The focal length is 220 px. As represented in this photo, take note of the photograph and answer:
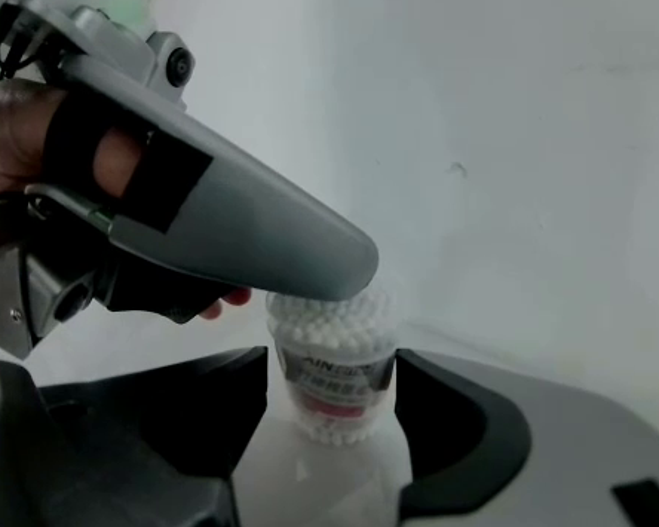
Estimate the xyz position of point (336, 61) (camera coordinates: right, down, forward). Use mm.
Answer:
(6, -171, 146)

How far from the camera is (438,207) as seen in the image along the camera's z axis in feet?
0.471

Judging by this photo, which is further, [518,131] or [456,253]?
[456,253]

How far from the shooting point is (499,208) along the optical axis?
118 millimetres

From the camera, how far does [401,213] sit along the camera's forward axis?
16.3cm

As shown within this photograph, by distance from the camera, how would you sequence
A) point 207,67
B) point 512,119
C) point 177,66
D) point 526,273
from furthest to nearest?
point 207,67, point 526,273, point 512,119, point 177,66

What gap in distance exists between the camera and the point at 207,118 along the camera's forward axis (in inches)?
12.50

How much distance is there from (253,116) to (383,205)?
207 mm

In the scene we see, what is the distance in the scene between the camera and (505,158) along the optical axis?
0.346ft

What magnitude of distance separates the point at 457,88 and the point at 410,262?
0.129 m

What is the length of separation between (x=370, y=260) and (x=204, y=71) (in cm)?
46.7

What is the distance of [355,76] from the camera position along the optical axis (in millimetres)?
142

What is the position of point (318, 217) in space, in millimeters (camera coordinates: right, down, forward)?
(-4, -15, 71)

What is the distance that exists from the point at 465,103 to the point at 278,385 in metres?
0.230

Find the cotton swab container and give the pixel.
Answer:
(334, 358)

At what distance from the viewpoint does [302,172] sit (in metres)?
0.214

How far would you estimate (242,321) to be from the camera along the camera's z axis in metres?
0.219

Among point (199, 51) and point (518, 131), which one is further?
point (199, 51)
